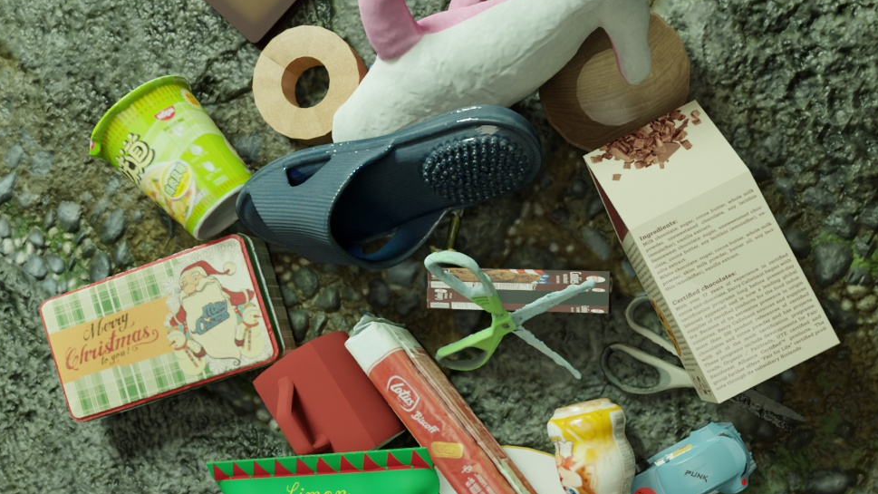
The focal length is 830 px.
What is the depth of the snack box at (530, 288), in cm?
66.0
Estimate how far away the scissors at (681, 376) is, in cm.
65.5
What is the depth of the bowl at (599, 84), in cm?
65.5
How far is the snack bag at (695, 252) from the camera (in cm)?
62.0
